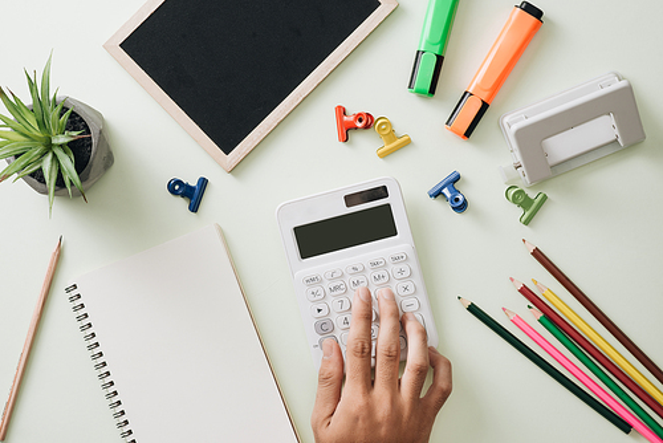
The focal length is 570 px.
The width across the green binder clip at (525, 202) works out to 3.0 centimeters.
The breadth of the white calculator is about 9.9 centimeters.
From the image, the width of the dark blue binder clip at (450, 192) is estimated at 2.9 centimeters.
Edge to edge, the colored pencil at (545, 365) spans 0.8 centimeters.
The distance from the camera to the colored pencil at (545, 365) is 45.7 centimeters.
